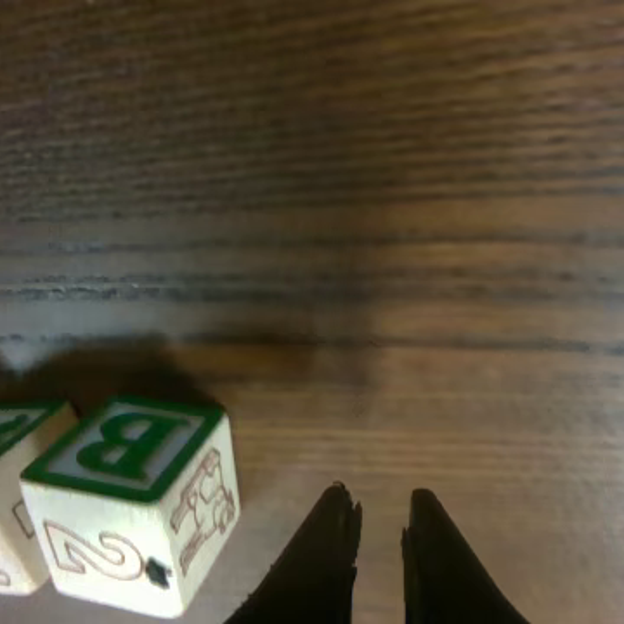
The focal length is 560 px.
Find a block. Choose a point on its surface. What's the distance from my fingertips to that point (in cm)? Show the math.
Where the fingertips would meet: pixel (375, 517), depth ≈ 9.5 cm
Block: pixel (129, 487), depth ≈ 10.1 cm
Forward = object depth − fingertip depth = 10.1 − 9.5 = 0.6 cm
Right of the fingertips ≈ -4.5 cm
Down from the fingertips ≈ -0.3 cm
Total distance = √(forward² + right² + down²) = √(0.6² + (-4.5)² + (-0.3)²) = 4.5 cm
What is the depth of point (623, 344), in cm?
9.7
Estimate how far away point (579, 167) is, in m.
0.09
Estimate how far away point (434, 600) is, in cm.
6.1
